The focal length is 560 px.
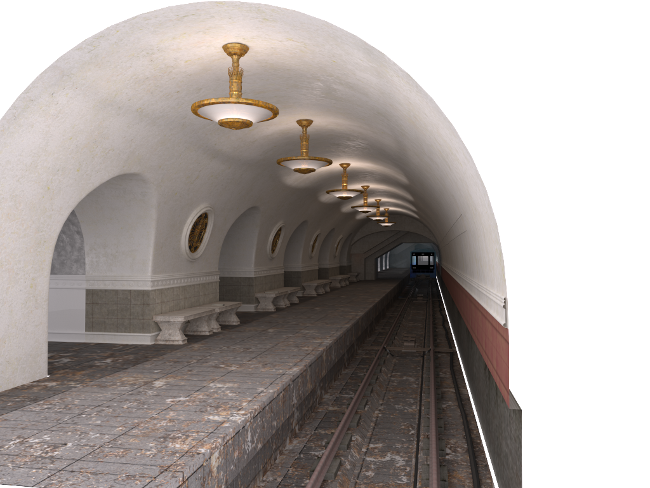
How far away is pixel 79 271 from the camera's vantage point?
1036 centimetres

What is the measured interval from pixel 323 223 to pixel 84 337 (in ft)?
46.2

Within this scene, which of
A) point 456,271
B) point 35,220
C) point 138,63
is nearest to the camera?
point 138,63

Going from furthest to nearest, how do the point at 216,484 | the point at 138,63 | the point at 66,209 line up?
the point at 66,209 → the point at 138,63 → the point at 216,484

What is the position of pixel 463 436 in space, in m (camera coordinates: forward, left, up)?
(8.13, -1.99, -2.78)

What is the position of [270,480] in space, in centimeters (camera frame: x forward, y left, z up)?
(655, 63, -275)

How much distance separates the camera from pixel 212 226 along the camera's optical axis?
40.0ft

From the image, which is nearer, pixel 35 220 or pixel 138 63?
pixel 138 63

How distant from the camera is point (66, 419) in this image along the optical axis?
5466 millimetres

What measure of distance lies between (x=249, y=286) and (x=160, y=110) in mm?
8839

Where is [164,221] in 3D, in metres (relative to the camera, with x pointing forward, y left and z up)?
(10.24, 2.92, 0.41)

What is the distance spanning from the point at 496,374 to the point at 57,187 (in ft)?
18.7

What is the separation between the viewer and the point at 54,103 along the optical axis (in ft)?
20.2

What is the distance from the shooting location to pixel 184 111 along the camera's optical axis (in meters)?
8.12

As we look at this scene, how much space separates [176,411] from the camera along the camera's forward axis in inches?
227

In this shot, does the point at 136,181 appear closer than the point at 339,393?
Yes

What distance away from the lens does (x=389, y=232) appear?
34704 millimetres

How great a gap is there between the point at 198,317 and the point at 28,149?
5646mm

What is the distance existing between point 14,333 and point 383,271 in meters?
50.6

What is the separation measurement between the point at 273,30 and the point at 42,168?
3227mm

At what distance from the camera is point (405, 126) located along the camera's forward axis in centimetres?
758

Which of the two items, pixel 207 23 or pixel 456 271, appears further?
pixel 456 271

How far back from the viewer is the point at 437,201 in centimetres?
1263
